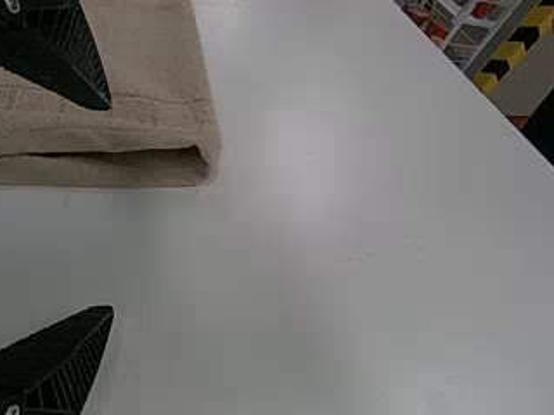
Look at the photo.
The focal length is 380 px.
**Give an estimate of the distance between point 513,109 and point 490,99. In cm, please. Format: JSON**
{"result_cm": 30.5}

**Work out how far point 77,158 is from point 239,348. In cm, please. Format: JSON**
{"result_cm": 15.2}

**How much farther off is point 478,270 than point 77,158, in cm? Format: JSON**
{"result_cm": 6.7}

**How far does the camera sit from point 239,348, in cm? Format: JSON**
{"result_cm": 19.8}

